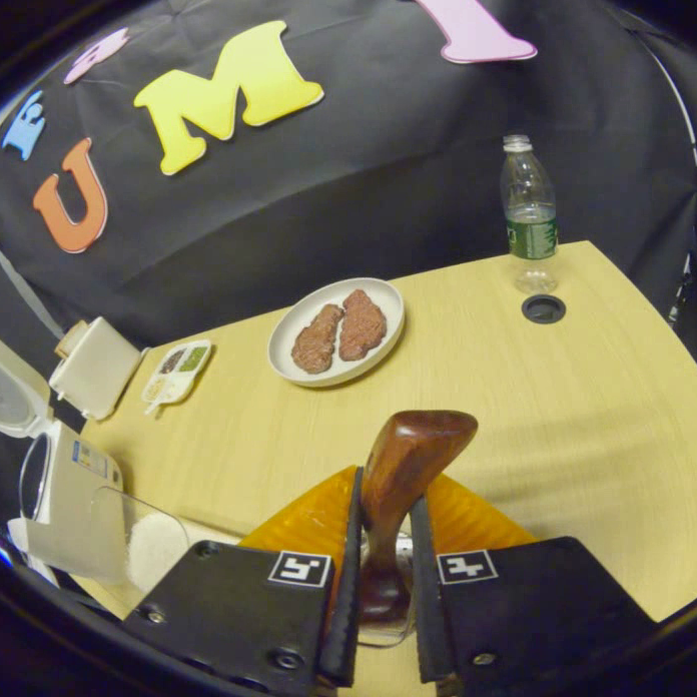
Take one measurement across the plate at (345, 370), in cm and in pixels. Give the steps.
True size ≈ 19.8 cm
Edge pixels: (271, 366), (402, 300)
Apparent size = √((402 − 271)² + (366 − 300)²) = 147 px
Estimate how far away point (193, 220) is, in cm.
51.3
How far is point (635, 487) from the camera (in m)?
0.163
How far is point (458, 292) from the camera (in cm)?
41.3
